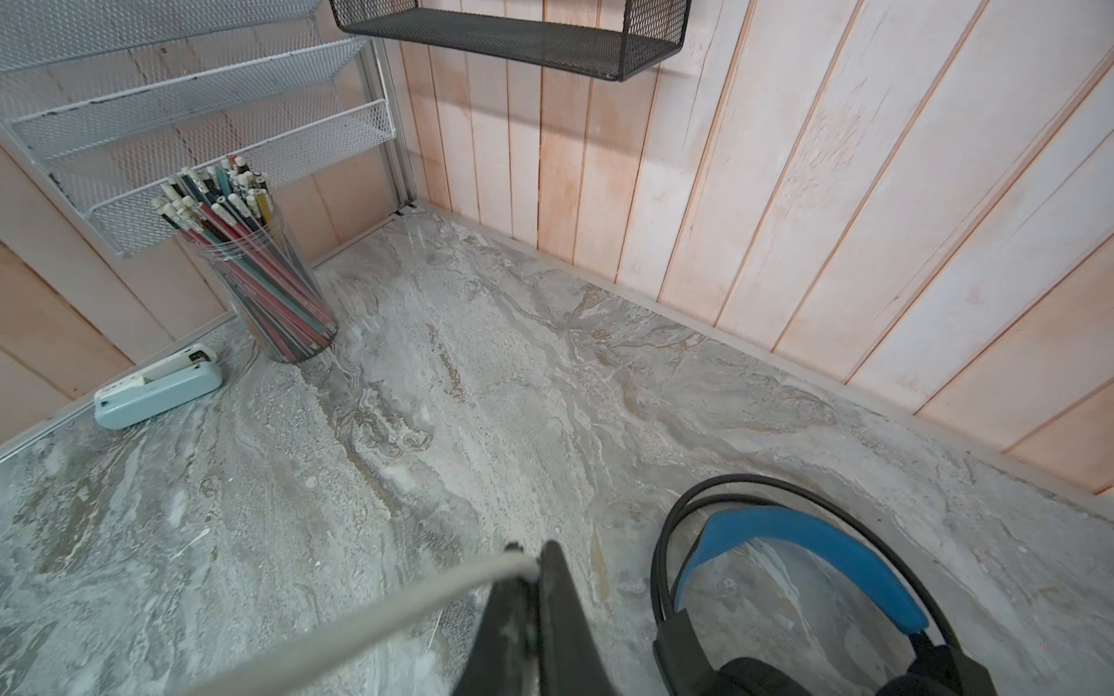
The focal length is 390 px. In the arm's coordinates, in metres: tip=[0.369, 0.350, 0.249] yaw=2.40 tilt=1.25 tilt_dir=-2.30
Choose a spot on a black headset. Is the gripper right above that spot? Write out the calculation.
Black headset: pixel (814, 543)
Where the gripper would land: (525, 562)
Error right in the picture ≈ 0.211 m
Error up in the picture ≈ 0.072 m
Picture right, in the arm's axes = (cos(yaw), sin(yaw)) = (cos(2.40), sin(2.40)) = (-0.737, 0.675)
Picture up, in the arm's axes = (-sin(yaw), cos(yaw)) = (-0.675, -0.737)
Move = error right × picture right + error up × picture up = 0.211 × (-0.737, 0.675) + 0.072 × (-0.675, -0.737) = (-0.204, 0.089) m
Target = tip + move = (0.369, 0.350) + (-0.204, 0.089) = (0.165, 0.439) m
Length of the move = √((-0.204)² + 0.089²) = 0.223 m
Lined up (within 0.02 m)? 0.223 ≥ 0.02, so no
